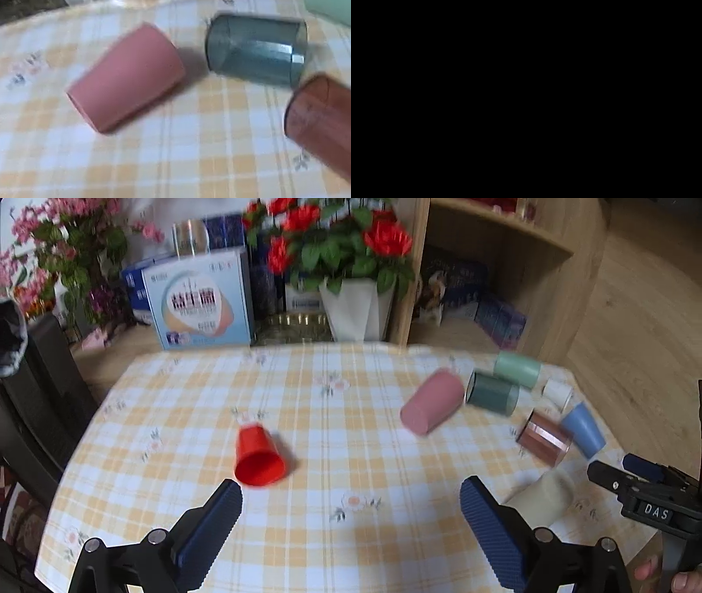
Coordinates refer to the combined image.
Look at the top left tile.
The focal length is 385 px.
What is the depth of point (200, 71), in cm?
42.4
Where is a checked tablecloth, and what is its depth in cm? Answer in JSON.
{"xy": [211, 156], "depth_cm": 34.8}
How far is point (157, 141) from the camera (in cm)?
36.6
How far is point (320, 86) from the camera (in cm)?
30.3
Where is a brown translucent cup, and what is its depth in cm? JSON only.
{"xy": [348, 134], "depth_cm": 27.6}
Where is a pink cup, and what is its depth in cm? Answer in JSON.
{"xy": [127, 87], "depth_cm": 35.7}
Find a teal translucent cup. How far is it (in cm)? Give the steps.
Location: (256, 53)
Endpoints: (204, 41), (305, 57)
Apparent size = sqrt((305 - 204)^2 + (57 - 41)^2) = 102 px
Actual size: about 10.2 cm
Depth = focal length * actual size / apparent size = 385 * 10.2 / 102 = 38.5 cm
